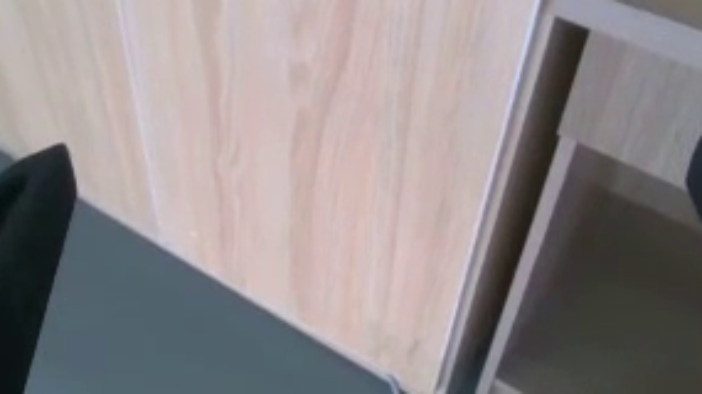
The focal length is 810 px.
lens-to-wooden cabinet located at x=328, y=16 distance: 0.71 metres.
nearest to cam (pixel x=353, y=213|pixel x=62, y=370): Pixel x=353, y=213.
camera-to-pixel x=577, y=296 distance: 1.07 metres.
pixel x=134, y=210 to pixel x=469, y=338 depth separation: 0.18 metres.
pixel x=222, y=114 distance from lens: 0.88 metres.
